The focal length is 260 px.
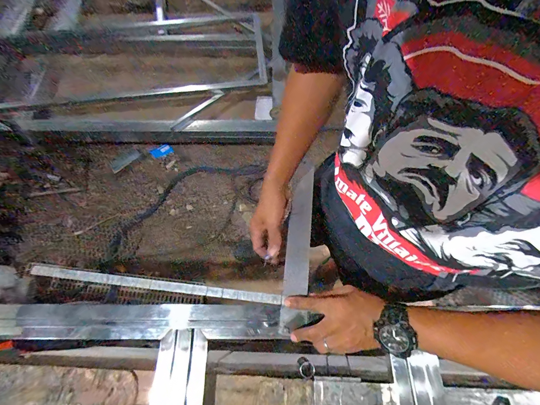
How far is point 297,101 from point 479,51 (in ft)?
0.91

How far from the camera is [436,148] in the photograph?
0.23 meters

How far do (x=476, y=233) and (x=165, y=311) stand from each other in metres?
0.45

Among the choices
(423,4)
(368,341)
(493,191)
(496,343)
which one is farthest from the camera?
(368,341)

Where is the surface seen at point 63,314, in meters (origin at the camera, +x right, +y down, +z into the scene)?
(-0.355, 0.192, 0.451)

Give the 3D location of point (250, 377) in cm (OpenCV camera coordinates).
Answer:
(-3.4, 30.4, 45.6)

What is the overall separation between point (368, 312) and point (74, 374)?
50.7cm

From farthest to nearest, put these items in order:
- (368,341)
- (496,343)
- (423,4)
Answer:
(368,341)
(496,343)
(423,4)

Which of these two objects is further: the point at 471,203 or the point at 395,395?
the point at 395,395

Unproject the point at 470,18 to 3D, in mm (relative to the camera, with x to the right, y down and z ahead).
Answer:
(125, -115, 164)

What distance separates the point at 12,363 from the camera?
1.524 ft

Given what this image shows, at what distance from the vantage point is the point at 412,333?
34.7 centimetres

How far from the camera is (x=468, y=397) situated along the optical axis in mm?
429

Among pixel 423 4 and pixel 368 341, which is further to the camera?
pixel 368 341

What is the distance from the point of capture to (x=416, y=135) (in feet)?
0.75

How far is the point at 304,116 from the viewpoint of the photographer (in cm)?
44.2

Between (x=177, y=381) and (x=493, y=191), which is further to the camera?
(x=177, y=381)

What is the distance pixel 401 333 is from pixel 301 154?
0.32 meters

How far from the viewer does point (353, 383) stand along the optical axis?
1.467 ft

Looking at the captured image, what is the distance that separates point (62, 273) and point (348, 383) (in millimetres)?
535

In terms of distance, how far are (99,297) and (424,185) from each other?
0.52 m

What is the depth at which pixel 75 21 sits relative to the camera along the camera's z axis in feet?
0.67

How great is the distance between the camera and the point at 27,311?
0.46 meters
